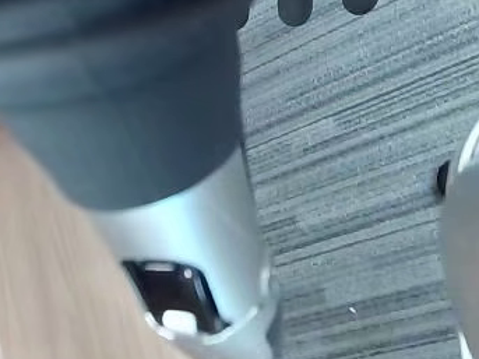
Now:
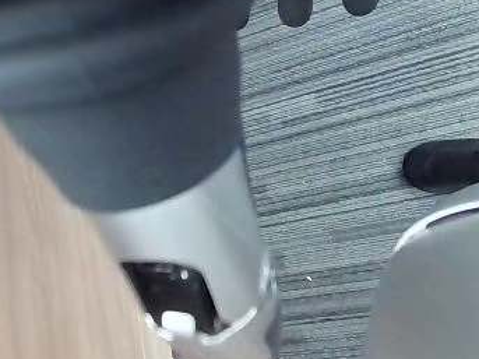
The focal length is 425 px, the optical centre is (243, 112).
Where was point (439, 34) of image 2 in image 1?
[452, 41]
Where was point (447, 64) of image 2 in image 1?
[465, 71]
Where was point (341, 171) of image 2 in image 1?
[371, 193]
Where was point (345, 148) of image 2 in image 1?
[372, 169]
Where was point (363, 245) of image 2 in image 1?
[404, 269]
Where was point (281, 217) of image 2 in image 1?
[315, 248]
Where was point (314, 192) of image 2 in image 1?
[346, 218]
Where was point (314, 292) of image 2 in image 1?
[360, 325]
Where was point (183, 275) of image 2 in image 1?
on the gripper
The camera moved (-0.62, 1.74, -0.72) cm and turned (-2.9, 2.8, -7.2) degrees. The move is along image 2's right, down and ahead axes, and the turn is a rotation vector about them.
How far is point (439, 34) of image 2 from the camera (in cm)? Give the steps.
Match in image 1: (452, 41)
Lens distortion: small
With the camera's turn undone = (452, 41) rotated by (2.9, -2.8, 7.2) degrees = (437, 46)
Parallax in y = 46 − 34 = 12 px
Pixels from centre = 46 − 112 = -66 px
Depth = (focal length × move down − pixels from centre × move ahead) ÷ parallax = (425 × 1.74 − (-66) × (-0.72)) ÷ 12 = (739.5 − 47.52) ÷ 12 = 691.98 ÷ 12 = 57.7 cm
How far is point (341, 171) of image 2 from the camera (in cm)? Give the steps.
Match in image 1: (371, 193)
Lens distortion: small
With the camera's turn undone = (371, 193) rotated by (2.9, -2.8, 7.2) degrees = (338, 184)
Parallax in y = 184 − 171 = 13 px
Pixels from centre = 184 − 112 = 72 px
Depth = (focal length × move down − pixels from centre × move ahead) ÷ parallax = (425 × 1.74 − 72 × (-0.72)) ÷ 13 = (739.5 − (-51.84)) ÷ 13 = 791.34 ÷ 13 = 60.9 cm
